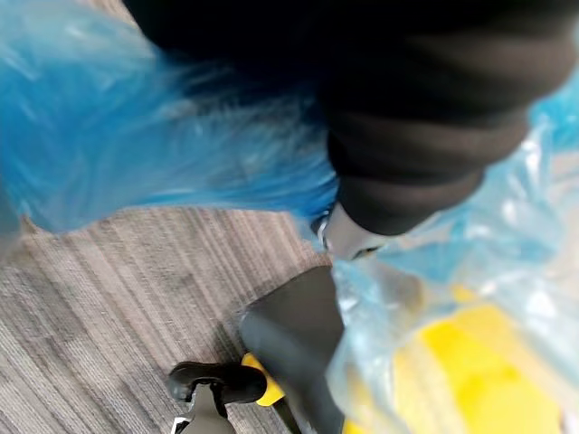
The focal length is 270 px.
is the surface at x=75, y=148 behind the surface at x=127, y=228 depth-wise Nope.
Depth of the surface at x=258, y=94 from the viewer? Report lengths in centimeters. Roughly is fine. 8 centimeters.
depth from camera for the surface at x=91, y=279
Report lengths in centimeters. Roughly is fine. 49 centimeters.
